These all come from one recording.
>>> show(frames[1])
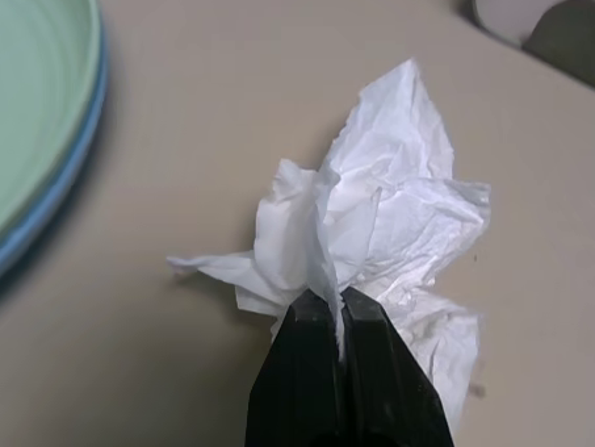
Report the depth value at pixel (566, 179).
17.4 cm
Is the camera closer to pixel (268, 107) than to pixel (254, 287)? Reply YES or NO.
NO
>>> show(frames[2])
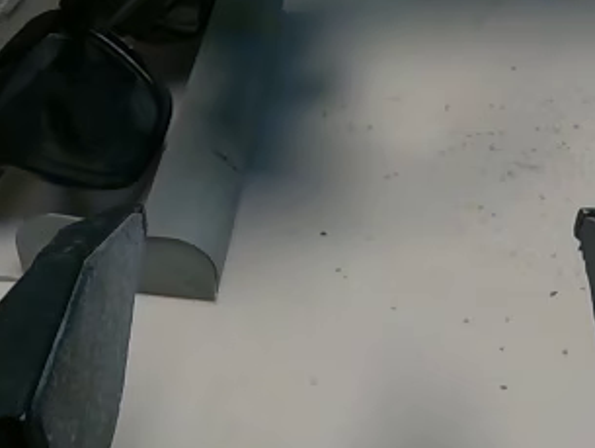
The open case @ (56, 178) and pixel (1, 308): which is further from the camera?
the open case @ (56, 178)
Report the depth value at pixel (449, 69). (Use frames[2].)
28.3 cm
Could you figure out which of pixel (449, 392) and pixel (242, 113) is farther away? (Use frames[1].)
pixel (242, 113)
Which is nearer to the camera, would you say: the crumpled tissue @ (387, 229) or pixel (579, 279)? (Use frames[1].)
the crumpled tissue @ (387, 229)
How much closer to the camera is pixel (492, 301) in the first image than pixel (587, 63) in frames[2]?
13.4 cm
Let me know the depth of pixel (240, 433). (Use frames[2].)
18.9 cm
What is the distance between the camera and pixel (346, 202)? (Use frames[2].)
23.9 cm
